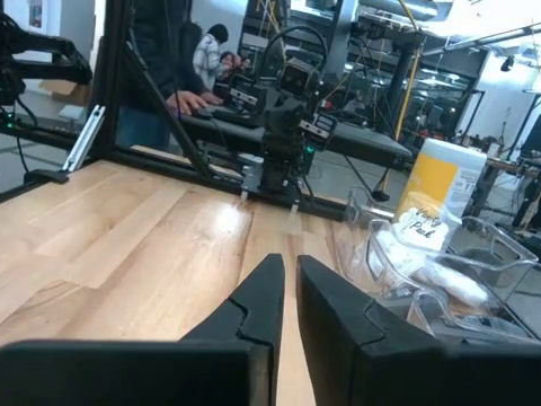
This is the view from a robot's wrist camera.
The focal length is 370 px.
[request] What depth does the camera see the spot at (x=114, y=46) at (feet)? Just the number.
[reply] 2.2
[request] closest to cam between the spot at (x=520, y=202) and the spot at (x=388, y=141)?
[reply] spot at (x=388, y=141)
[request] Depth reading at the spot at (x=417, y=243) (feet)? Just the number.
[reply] 2.0
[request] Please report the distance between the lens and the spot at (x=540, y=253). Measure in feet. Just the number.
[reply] 12.2
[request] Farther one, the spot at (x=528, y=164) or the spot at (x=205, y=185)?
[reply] spot at (x=528, y=164)
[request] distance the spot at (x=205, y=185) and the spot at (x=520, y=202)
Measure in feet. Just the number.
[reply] 16.3
